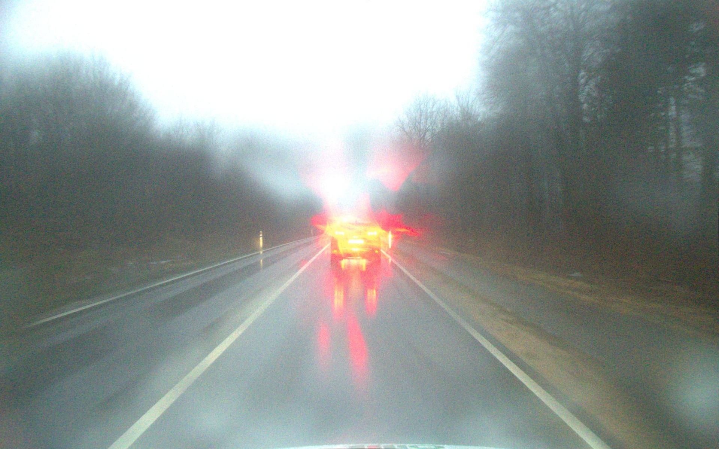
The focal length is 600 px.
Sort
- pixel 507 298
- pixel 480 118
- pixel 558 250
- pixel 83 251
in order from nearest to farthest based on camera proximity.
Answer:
pixel 507 298 < pixel 83 251 < pixel 558 250 < pixel 480 118

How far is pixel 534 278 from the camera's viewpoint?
17.7m

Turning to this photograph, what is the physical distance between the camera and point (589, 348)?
7915 millimetres

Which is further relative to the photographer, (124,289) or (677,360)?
(124,289)

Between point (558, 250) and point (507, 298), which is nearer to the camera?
point (507, 298)

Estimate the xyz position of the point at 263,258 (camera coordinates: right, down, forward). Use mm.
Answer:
(-6422, 2284, 38195)

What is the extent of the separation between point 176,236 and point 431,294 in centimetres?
2914

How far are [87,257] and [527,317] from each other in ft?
62.6

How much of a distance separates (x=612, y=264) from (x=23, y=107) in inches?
1457

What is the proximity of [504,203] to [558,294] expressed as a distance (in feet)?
71.4

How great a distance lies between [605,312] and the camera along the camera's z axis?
40.6 feet

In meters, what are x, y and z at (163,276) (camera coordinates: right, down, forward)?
(-5.94, 1.55, 17.76)

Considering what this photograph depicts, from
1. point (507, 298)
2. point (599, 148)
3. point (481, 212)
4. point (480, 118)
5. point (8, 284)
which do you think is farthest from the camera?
point (481, 212)

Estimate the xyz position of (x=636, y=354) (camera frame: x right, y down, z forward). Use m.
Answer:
(3.43, 1.62, 7.66)

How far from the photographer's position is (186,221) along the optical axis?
45382 millimetres

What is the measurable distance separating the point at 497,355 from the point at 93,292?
974cm

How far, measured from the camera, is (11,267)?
1936 cm

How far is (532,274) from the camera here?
2070 centimetres

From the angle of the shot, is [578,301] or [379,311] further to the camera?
[379,311]

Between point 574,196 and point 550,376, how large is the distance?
762 inches

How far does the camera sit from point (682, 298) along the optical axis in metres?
14.4

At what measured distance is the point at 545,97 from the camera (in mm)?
22245

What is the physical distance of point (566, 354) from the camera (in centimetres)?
743
